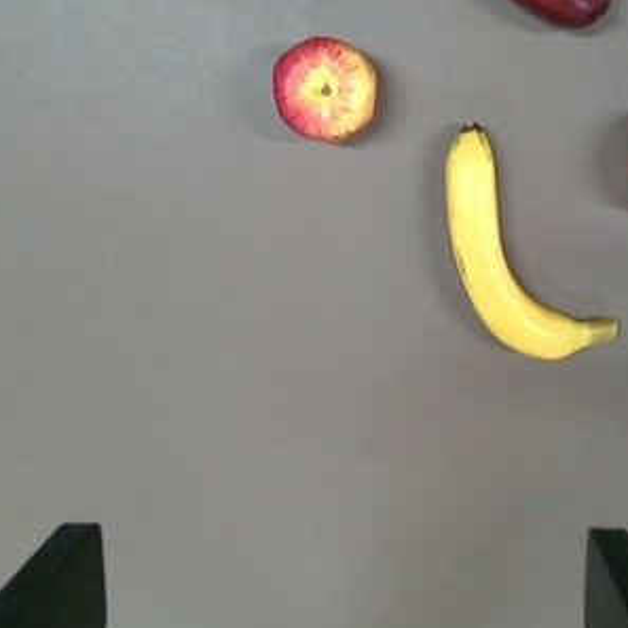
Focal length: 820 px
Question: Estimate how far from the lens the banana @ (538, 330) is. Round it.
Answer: About 0.60 m from the camera.

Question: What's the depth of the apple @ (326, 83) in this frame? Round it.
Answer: The depth is 0.55 m.

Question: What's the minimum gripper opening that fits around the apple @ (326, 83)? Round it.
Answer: I'd put it at 0.07 m.

